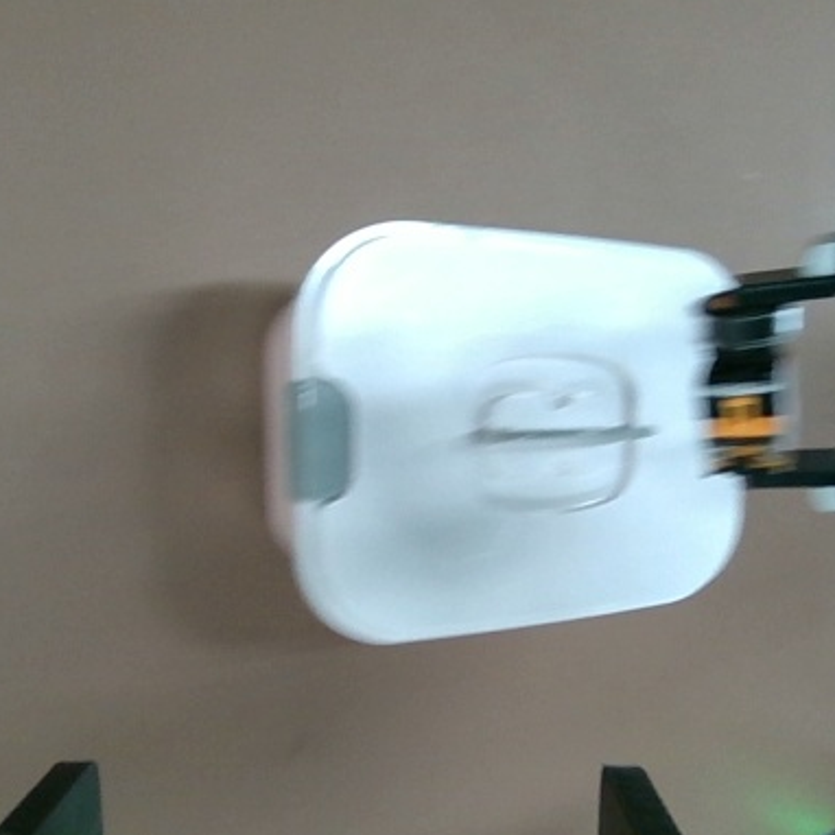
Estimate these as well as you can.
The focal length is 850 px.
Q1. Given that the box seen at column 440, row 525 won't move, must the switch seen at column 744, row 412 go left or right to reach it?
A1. Left

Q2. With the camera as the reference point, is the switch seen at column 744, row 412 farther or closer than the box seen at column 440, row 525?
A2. Closer

